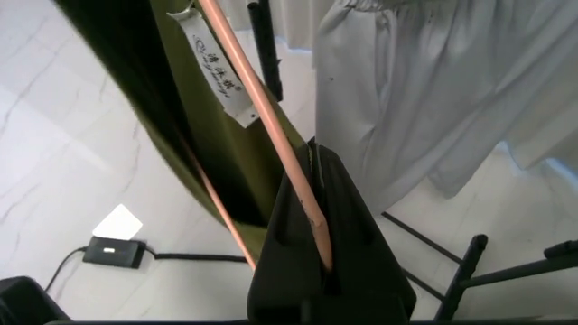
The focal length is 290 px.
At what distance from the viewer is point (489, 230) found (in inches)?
40.46

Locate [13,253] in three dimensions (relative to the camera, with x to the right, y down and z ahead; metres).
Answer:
(-1.073, 0.369, 1.126)

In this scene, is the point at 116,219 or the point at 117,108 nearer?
the point at 116,219

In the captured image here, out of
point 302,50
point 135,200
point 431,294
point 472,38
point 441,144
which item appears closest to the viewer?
point 472,38

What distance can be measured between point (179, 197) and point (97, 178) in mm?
400

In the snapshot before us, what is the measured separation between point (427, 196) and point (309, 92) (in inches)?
27.79

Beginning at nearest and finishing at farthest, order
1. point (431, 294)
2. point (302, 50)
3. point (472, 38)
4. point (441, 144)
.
point (472, 38), point (441, 144), point (431, 294), point (302, 50)

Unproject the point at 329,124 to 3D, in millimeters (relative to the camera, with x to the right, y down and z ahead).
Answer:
(64, -54, 440)

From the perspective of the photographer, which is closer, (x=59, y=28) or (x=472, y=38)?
(x=472, y=38)

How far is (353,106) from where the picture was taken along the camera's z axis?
1.310 feet

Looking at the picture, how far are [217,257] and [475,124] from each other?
90.9 centimetres

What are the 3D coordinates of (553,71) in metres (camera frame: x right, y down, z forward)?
(0.376, -0.124, 0.406)

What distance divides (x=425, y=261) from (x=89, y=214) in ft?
4.321

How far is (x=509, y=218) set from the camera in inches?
41.00

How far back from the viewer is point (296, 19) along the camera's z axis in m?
1.381

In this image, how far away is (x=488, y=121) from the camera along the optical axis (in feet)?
1.655

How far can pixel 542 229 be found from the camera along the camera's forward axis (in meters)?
1.014

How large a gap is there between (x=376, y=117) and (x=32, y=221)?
144.1 centimetres

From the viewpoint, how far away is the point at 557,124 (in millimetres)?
920

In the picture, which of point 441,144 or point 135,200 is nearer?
point 441,144

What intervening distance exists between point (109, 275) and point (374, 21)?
1.206 meters

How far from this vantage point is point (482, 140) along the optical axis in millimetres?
568

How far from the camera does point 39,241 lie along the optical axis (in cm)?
114.2
